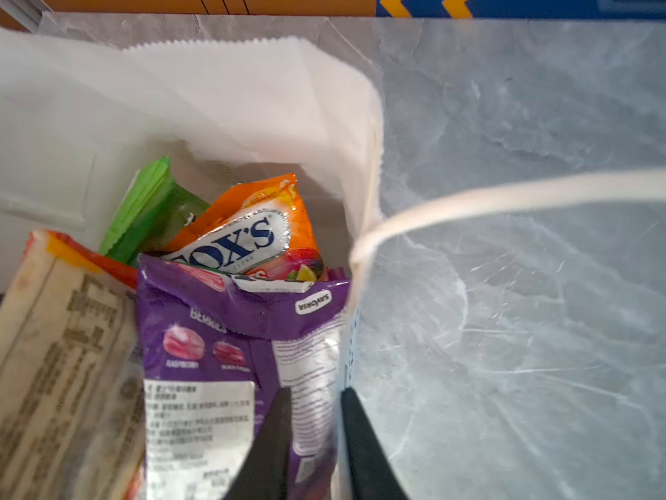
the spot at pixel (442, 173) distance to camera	35 cm
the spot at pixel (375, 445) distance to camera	7 cm
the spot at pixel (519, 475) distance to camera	30 cm
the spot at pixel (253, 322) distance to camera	14 cm
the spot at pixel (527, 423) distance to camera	30 cm
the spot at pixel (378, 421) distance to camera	31 cm
